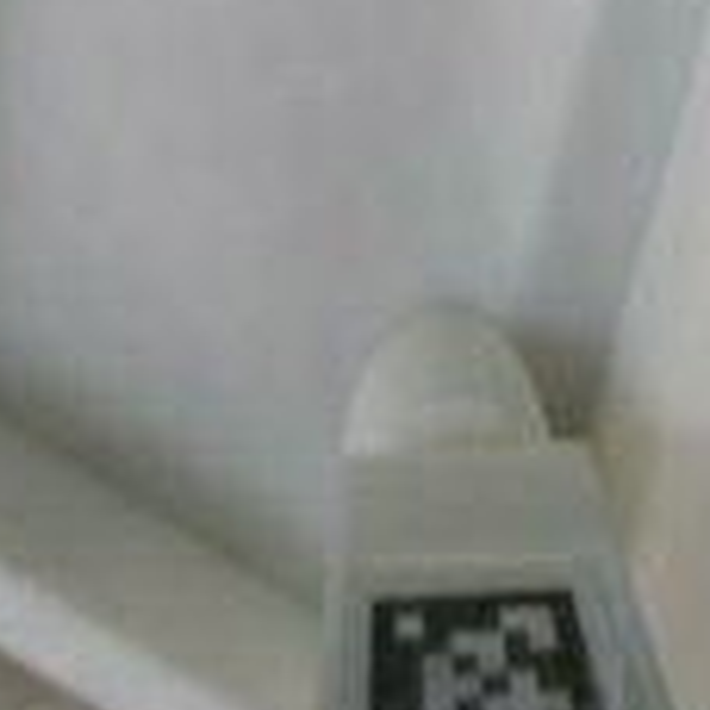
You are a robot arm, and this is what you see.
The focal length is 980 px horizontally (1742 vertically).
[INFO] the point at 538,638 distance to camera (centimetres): 8.1
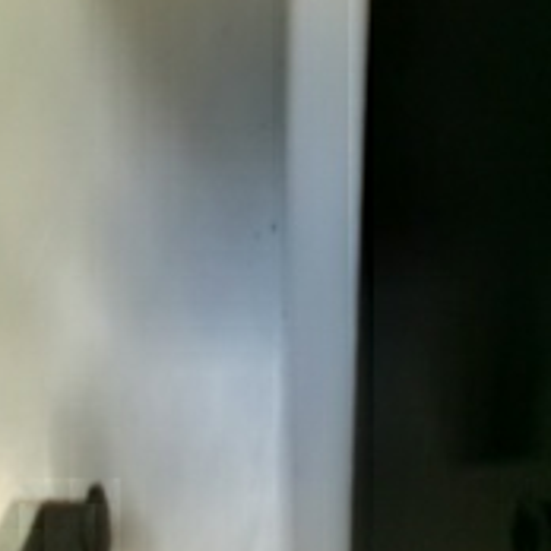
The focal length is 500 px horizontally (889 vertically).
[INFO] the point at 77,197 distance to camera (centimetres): 8.2
